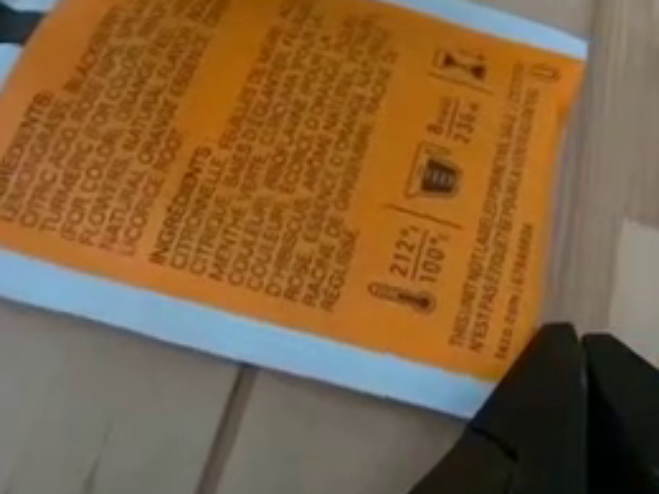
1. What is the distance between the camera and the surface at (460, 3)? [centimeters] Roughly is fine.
Around 13 cm.
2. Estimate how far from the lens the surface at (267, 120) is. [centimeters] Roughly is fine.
It's about 12 cm away.
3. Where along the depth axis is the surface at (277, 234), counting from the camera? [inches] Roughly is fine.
It's roughly 4 in from the lens.
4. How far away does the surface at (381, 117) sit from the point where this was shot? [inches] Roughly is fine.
Estimated at 5 in.
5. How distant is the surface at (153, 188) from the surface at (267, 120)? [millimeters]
Approximately 18 mm.
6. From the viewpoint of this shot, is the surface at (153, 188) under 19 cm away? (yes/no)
yes
